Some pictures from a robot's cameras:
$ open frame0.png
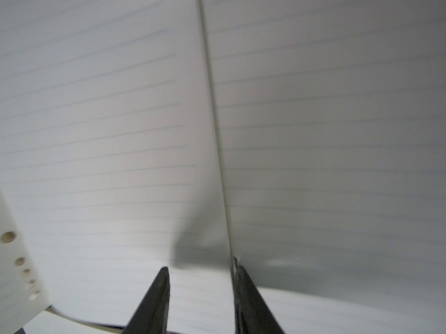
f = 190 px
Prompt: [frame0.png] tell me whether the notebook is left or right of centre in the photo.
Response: left

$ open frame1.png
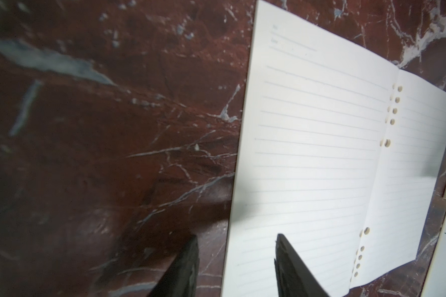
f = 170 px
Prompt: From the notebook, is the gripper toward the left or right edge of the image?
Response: left

